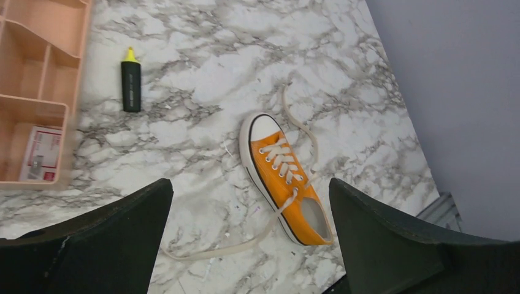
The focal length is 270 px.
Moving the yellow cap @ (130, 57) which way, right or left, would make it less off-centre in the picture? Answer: Right
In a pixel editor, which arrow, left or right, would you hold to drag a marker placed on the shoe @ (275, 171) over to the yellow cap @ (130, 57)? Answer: Left
